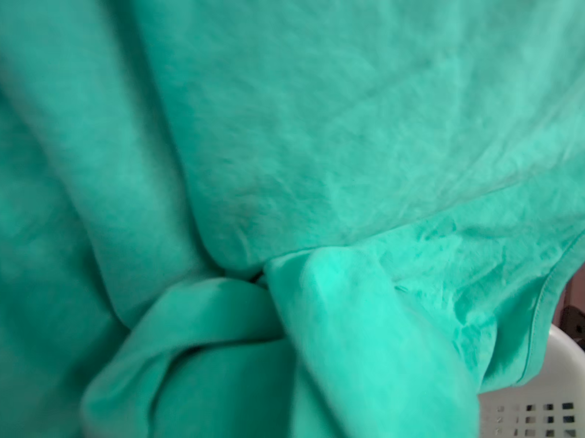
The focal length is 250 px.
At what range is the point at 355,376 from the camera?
0.205ft

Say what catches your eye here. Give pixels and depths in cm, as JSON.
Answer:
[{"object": "white basket", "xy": [562, 363], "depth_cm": 19.4}]

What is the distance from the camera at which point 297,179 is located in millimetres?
63

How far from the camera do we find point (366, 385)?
0.062 metres

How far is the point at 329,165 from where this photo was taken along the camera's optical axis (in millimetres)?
62

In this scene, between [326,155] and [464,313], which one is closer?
[326,155]

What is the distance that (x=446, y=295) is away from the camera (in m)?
0.112

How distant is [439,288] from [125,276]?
0.392 feet

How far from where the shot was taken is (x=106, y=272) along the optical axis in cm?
6.8

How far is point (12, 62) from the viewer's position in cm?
4.8

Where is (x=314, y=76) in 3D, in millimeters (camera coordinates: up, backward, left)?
(29, -53, -5)

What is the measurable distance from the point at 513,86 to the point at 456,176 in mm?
23

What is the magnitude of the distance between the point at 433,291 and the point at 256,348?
0.081m

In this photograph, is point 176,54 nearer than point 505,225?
Yes

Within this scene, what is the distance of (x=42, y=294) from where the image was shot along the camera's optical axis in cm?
6.7

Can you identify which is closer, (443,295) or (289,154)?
(289,154)

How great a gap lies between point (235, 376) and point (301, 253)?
3.6 centimetres

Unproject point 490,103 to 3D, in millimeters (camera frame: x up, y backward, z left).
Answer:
(27, -59, -50)
